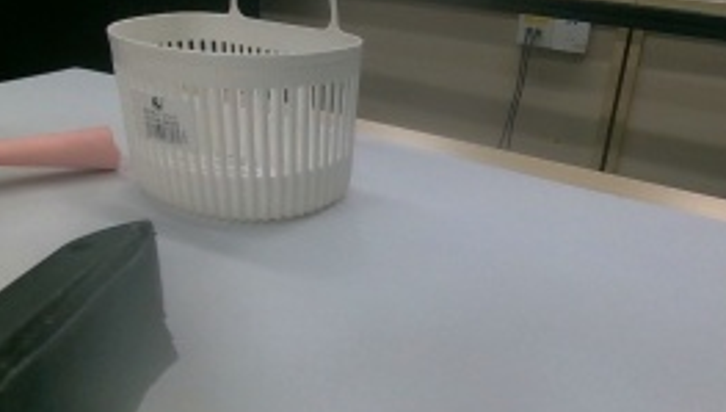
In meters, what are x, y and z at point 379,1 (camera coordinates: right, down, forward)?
(0.048, -0.558, 1.627)

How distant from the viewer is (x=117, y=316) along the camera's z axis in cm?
7.6

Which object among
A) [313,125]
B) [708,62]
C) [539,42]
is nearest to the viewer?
[313,125]

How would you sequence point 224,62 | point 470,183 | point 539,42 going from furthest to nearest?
point 539,42 > point 470,183 > point 224,62

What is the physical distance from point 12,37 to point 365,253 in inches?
48.65

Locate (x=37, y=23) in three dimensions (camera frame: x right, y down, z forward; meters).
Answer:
(-0.687, -0.387, 1.303)

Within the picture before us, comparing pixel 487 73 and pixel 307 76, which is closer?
pixel 307 76

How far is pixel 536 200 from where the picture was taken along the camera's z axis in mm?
406

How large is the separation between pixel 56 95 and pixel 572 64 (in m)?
1.19

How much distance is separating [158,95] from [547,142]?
1.34m

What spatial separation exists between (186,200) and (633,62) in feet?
4.25

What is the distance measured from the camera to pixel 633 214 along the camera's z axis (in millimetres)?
390

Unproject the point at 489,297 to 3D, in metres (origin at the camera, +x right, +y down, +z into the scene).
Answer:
(0.064, 0.045, 0.296)

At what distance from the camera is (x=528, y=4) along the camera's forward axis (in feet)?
4.67

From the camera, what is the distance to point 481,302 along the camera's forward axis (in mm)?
293

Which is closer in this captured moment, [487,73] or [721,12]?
[721,12]

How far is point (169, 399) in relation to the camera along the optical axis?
22.9 centimetres

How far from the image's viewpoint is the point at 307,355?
0.25 m

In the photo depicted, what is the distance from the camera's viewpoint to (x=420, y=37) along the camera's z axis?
1.60 m

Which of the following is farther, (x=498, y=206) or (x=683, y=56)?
(x=683, y=56)

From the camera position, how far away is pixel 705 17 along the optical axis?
1.24 metres

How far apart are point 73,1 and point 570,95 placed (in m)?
1.17

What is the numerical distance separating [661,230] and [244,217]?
260 mm
